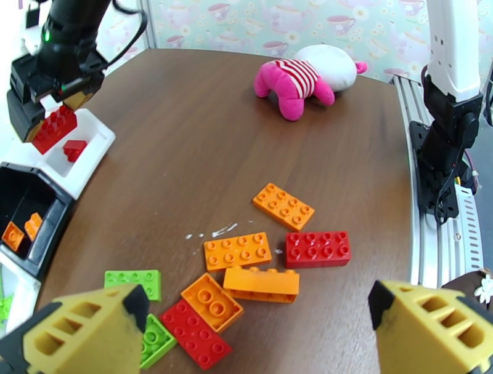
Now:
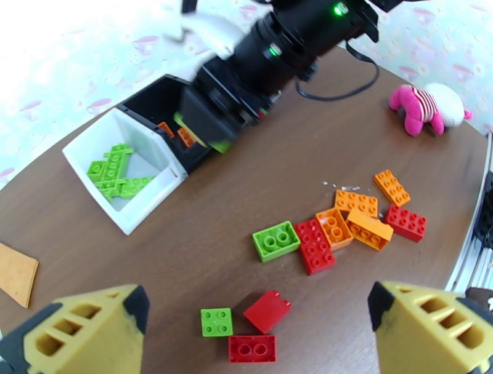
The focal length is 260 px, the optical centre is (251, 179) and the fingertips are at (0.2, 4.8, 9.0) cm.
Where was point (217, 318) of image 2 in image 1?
out of view
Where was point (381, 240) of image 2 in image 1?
[287, 295]
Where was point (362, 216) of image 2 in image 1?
[245, 275]
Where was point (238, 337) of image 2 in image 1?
out of view
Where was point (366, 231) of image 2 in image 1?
[259, 292]
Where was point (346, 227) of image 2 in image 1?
[227, 297]
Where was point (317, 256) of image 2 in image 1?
[202, 351]
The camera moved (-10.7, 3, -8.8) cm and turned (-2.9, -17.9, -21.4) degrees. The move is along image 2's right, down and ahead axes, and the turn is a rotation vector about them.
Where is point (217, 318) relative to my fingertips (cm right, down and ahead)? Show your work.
In image 1: out of view, so can't triangulate
Estimated depth ~ 24.0 cm
Right of the camera ~ -3.6 cm
Down from the camera ~ 14.6 cm
Offset = (right, down, depth) - fingertips = (-3.6, 14.6, 24.0) - (0.2, 4.8, 9.0) = (-3.8, 9.8, 15.0) cm
Would the fingertips close on that exact spot? no
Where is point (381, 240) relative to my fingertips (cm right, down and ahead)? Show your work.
In image 1: (287, 295)
Lens distortion: small
With the camera's turn undone = (287, 295) rotated by (2.9, 17.9, 21.4) degrees = (326, 308)
Disparity in y = 308 - 240 = 68 px
Pixels from centre = 308 - 179 = 129 px
Depth = (focal length * move down - pixels from centre * move ahead) / disparity = (260 * 3 - 129 * (-8.8)) / 68 = (780 - (-1135.2)) / 68 = 1915.2 / 68 = 28.2 cm
Right of the camera ~ 16.1 cm
Down from the camera ~ 7.6 cm
Offset = (right, down, depth) - fingertips = (16.1, 7.6, 28.2) - (0.2, 4.8, 9.0) = (15.9, 2.8, 19.2) cm
Would the fingertips close on that exact spot? no
